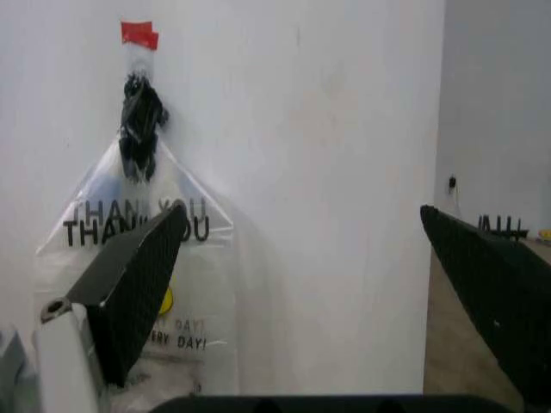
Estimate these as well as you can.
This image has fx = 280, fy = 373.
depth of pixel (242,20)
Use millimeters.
Pixel (242,20) has a depth from the camera of 455 mm.

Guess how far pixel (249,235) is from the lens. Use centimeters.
The depth of pixel (249,235) is 48.6 cm.

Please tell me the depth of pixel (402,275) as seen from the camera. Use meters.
The distance from the camera to pixel (402,275) is 0.500 m.

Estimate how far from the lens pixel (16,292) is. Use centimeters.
The distance between the lens and pixel (16,292) is 48.5 cm.

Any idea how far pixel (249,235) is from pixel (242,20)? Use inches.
The Euclidean distance from pixel (249,235) to pixel (242,20) measures 10.5 in.

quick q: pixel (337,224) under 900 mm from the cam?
Yes

